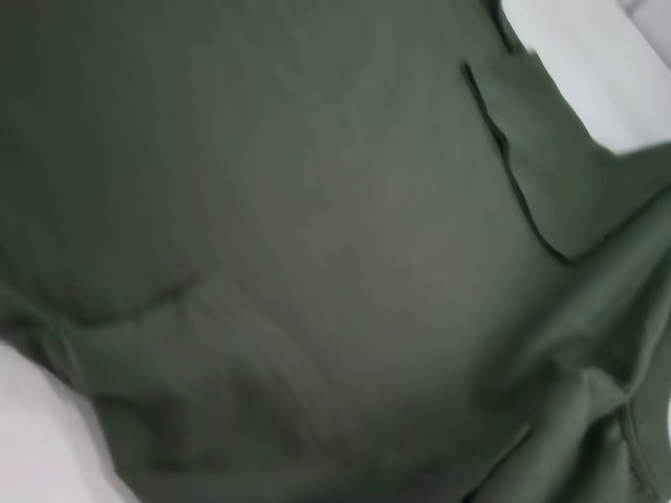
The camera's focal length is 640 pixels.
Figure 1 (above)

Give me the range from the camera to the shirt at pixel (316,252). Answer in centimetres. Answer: About 33.0 centimetres
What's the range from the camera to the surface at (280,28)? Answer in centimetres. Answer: About 40.1 centimetres
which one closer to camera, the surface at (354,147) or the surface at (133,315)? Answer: The surface at (133,315)
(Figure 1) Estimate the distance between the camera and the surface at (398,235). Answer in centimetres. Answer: About 37.1 centimetres
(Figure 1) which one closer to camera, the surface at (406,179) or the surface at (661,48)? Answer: The surface at (406,179)
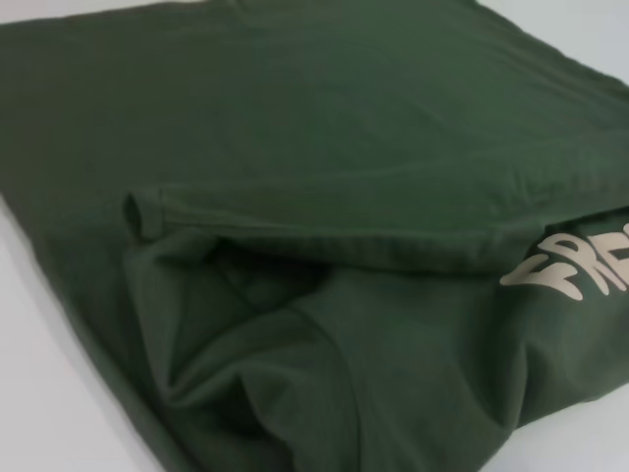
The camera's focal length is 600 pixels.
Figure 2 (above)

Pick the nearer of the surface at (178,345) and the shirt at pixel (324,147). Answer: The surface at (178,345)
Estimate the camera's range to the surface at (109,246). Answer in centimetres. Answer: About 27.9 centimetres
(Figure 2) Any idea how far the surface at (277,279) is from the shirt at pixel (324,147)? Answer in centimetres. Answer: About 12.4 centimetres
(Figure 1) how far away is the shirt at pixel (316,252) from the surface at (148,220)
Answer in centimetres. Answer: About 8.7 centimetres
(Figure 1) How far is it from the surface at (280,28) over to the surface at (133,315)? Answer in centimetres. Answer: About 22.5 centimetres
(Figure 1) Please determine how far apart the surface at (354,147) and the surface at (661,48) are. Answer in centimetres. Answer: About 57.5 centimetres
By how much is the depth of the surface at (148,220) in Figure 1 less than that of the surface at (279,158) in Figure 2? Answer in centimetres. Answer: 7.1 centimetres
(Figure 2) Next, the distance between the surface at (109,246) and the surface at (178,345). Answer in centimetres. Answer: About 7.2 centimetres
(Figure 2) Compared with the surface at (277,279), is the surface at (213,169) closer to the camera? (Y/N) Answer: N
